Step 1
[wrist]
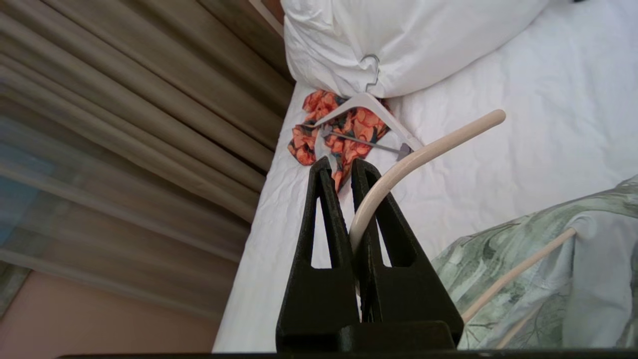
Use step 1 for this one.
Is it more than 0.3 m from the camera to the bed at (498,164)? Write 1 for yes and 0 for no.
1

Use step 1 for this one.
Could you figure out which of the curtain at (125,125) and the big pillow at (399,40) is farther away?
the curtain

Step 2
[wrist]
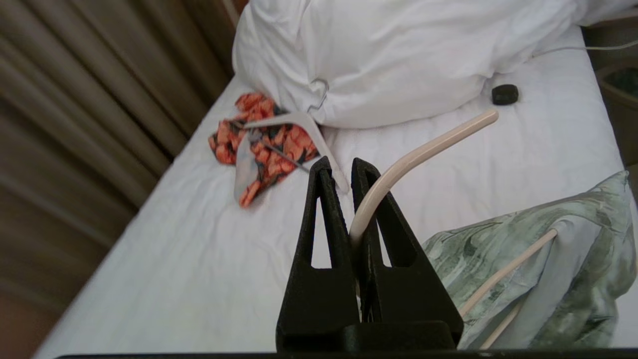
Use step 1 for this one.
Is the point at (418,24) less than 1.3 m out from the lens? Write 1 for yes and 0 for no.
1

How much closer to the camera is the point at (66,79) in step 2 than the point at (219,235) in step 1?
0.45 m

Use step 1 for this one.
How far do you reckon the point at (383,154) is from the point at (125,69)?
approximately 1.24 m

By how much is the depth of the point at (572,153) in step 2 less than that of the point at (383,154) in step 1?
0.19 m

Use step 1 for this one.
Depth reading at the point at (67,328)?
approximately 1.24 m

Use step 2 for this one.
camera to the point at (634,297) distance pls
approximately 0.47 m

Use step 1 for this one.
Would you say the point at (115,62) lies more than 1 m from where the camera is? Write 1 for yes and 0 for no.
1

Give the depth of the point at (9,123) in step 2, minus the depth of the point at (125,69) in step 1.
-0.21 m

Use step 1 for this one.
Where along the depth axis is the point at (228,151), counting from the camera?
approximately 1.72 m

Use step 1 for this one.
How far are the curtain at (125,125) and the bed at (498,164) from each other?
approximately 1.45 m

